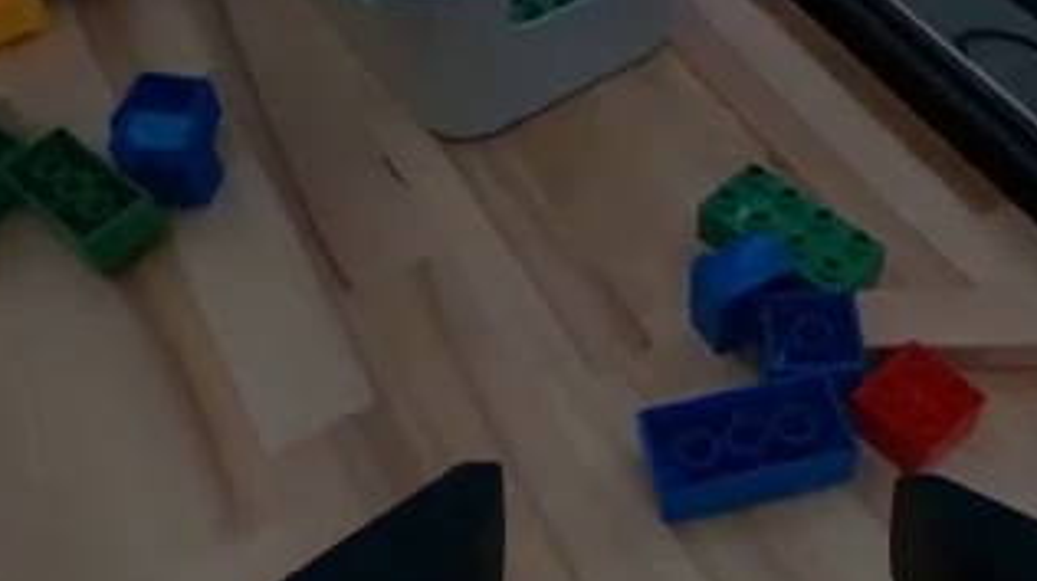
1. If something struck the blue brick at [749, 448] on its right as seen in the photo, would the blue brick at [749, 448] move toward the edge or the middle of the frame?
the middle
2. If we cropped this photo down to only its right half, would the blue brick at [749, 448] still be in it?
yes
